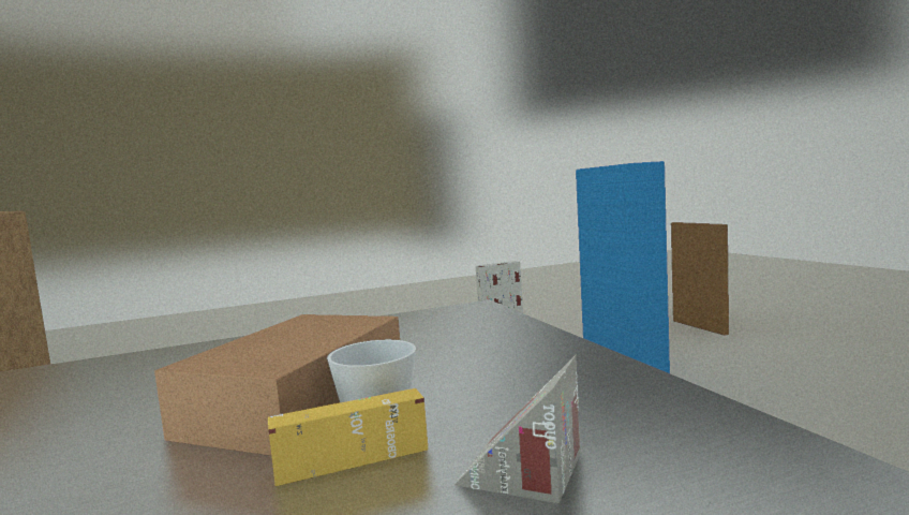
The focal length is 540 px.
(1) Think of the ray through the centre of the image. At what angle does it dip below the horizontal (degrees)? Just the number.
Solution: 7
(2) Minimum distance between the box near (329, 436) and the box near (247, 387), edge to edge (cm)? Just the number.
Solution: 2.3
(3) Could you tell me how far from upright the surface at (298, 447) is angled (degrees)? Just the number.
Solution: 0
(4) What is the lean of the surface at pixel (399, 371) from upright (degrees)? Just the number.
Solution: 10
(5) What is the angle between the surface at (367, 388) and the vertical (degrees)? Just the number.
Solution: 10
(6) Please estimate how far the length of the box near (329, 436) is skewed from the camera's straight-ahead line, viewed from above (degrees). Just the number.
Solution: 70
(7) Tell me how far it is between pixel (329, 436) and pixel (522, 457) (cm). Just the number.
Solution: 16.6
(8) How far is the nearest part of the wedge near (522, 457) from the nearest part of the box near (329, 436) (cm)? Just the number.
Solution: 4.6
